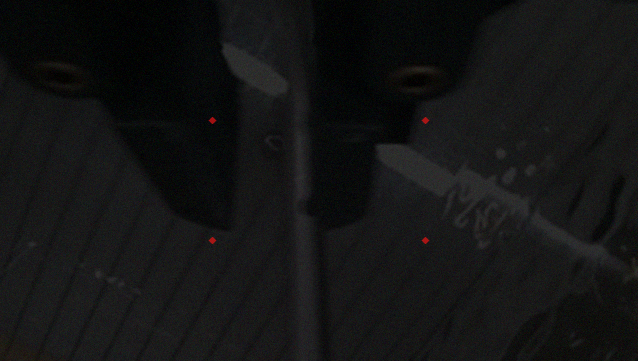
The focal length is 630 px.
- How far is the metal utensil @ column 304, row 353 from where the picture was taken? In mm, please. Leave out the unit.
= 206
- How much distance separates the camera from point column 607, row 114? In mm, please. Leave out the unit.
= 168
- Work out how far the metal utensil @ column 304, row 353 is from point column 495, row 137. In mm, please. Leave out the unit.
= 94
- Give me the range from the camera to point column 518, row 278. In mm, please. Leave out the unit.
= 178
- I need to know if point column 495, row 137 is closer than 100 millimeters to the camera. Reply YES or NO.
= NO
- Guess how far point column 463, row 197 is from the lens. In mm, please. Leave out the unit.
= 180
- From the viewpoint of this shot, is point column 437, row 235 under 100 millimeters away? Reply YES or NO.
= NO
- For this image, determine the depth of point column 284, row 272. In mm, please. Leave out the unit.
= 195
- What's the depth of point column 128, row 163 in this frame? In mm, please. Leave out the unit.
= 185
